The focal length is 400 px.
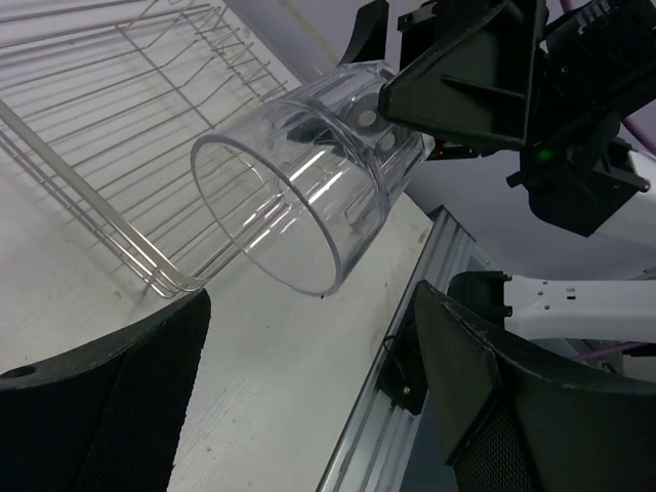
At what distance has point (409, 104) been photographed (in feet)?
0.550

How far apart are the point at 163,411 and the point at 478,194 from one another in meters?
0.688

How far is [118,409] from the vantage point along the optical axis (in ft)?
0.284

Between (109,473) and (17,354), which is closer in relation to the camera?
(109,473)

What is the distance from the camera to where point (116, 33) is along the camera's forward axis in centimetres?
48.4

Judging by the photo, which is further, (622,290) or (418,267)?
(418,267)

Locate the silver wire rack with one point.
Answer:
(124, 134)

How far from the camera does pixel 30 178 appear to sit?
0.359 metres

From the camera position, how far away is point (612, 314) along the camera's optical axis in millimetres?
387

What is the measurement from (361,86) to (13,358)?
1.066 ft

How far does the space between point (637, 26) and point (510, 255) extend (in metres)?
0.578

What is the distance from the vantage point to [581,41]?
23.5cm

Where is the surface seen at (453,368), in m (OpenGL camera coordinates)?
(0.035, -0.035, -0.117)

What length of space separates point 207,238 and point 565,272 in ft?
2.099

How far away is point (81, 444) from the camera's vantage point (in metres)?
0.075

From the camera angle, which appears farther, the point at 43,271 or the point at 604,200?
the point at 43,271

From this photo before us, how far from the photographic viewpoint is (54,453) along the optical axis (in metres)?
0.069

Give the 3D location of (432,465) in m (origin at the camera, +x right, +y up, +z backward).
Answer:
(0.119, -0.264, -0.482)
